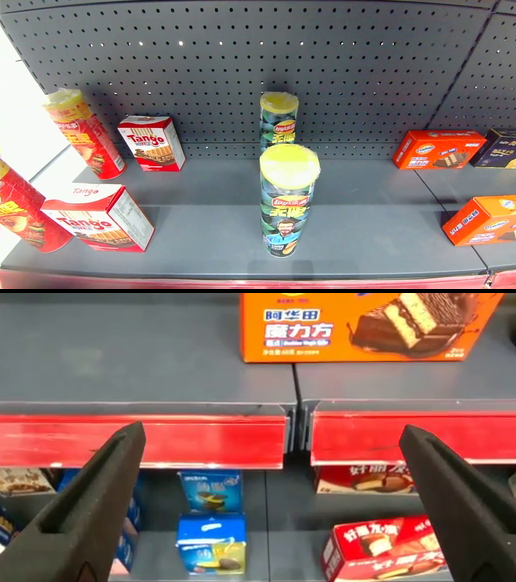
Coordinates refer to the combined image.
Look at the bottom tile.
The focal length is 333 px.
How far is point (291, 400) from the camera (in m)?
0.234
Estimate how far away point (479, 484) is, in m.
0.090
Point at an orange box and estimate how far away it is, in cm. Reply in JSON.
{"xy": [375, 307], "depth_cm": 22.5}
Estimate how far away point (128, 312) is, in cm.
31.3
